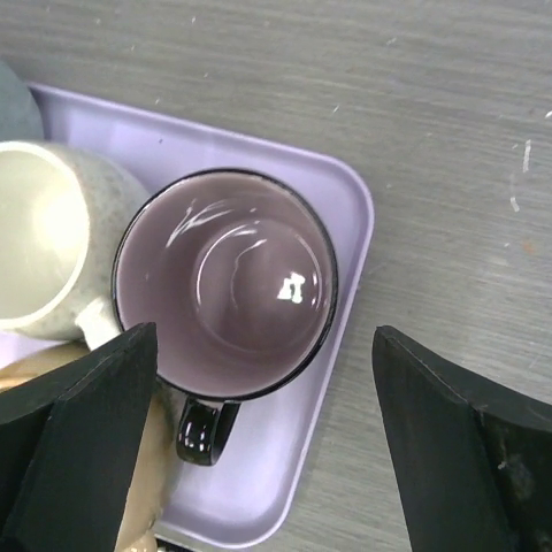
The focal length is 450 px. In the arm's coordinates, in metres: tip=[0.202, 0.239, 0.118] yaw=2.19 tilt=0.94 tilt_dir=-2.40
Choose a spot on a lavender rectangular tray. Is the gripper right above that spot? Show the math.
Lavender rectangular tray: pixel (231, 505)
Where the gripper would land: (294, 325)
Error right in the image ≈ -0.037 m
Error up in the image ≈ -0.102 m
Image right, in the arm's axes = (cos(yaw), sin(yaw)) = (cos(2.19), sin(2.19)) = (-0.580, 0.814)
Image up, in the arm's axes = (-sin(yaw), cos(yaw)) = (-0.814, -0.580)
Move = error right * image right + error up * image up = -0.037 * (-0.580, 0.814) + (-0.102) * (-0.814, -0.580) = (0.104, 0.029) m
Target = tip + move = (0.202, 0.239) + (0.104, 0.029) = (0.306, 0.268) m
Distance to move = sqrt(0.104^2 + 0.029^2) = 0.108 m
Lined up (within 0.02 m)? 0.108 >= 0.02, so no
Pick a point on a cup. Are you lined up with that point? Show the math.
Cup: pixel (27, 219)
Where the gripper would land: (294, 325)
Error right in the image ≈ -0.133 m
Error up in the image ≈ 0.054 m
Image right, in the arm's axes = (cos(yaw), sin(yaw)) = (cos(2.19), sin(2.19)) = (-0.580, 0.814)
Image up, in the arm's axes = (-sin(yaw), cos(yaw)) = (-0.814, -0.580)
Move = error right * image right + error up * image up = -0.133 * (-0.580, 0.814) + 0.054 * (-0.814, -0.580) = (0.033, -0.140) m
Target = tip + move = (0.202, 0.239) + (0.033, -0.140) = (0.235, 0.099) m
Distance to move = sqrt(0.033^2 + (-0.140)^2) = 0.144 m
Lined up (within 0.02 m)? 0.144 >= 0.02, so no
